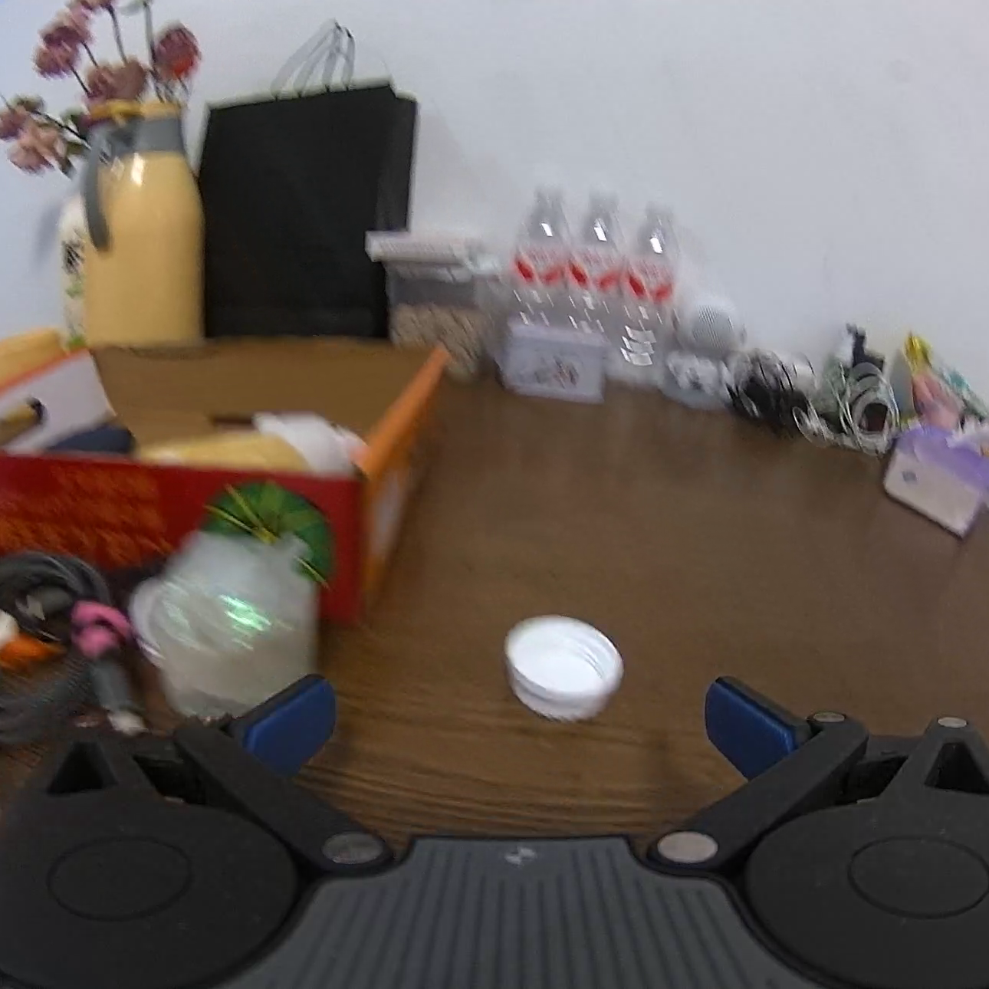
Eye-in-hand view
Prompt: Turning the camera which way, left or right, would fail to move the red cardboard box at column 101, row 509 toward the centre of the frame?
Response: right

Prompt: Which side edge of the frame is the red cardboard box at column 101, row 509 closest to: right or left?
Response: left

